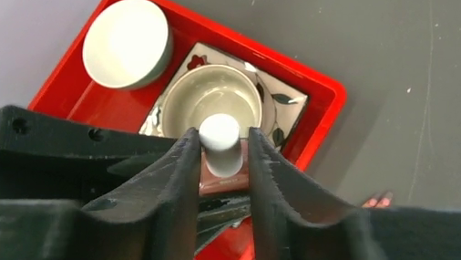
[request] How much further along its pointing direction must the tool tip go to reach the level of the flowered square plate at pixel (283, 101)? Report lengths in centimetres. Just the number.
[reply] 23.1
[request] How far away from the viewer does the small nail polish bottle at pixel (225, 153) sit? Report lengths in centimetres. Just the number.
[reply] 14.1
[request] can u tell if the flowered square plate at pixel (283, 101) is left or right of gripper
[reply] right
